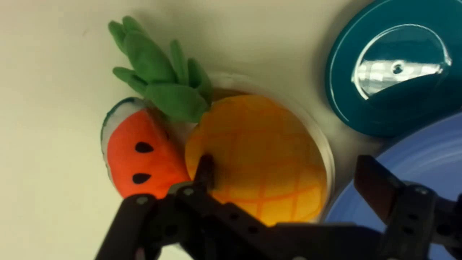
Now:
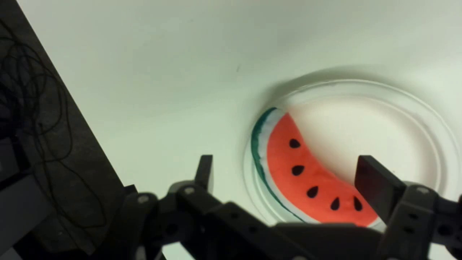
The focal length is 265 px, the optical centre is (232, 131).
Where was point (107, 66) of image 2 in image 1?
out of view
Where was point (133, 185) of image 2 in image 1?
out of view
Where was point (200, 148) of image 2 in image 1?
[25, 114]
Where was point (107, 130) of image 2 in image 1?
out of view
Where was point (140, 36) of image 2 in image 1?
out of view
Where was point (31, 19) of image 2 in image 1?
out of view
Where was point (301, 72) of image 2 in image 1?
hidden
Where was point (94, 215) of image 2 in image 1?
out of view
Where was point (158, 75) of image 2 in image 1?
out of view
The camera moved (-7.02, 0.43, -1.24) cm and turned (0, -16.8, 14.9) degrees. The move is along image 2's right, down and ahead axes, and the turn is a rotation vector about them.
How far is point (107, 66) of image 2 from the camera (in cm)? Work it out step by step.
Same point in image 1: out of view, so can't triangulate
Depth by eye ~ 27.8 cm
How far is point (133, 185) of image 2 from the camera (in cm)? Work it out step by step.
Same point in image 1: out of view, so can't triangulate
Depth by eye ~ 34.1 cm
